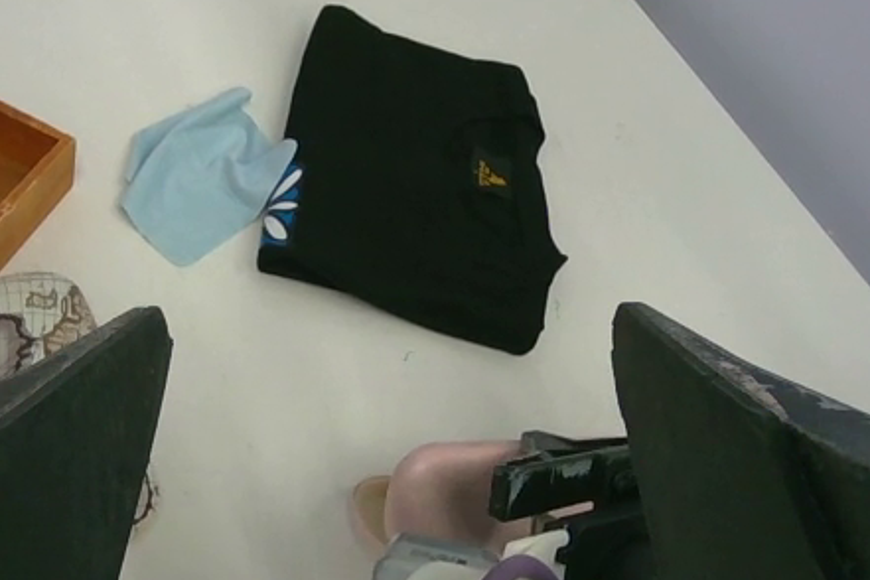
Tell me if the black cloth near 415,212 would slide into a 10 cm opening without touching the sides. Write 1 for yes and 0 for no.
0

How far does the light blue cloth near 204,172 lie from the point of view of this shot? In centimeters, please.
Approximately 53.9 cm

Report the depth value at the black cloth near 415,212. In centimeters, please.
Approximately 56.4 cm

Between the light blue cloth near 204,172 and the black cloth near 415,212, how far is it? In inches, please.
Approximately 6.0 in

